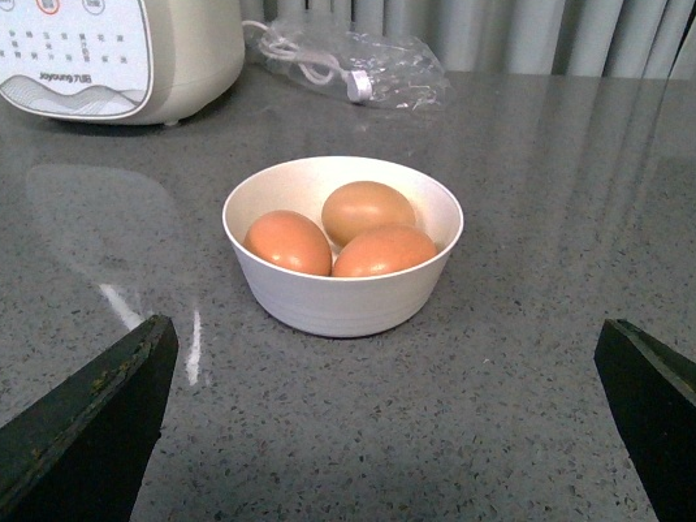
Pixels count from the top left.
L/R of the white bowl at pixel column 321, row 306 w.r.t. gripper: left
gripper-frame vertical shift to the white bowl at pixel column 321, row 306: down 3.0 inches
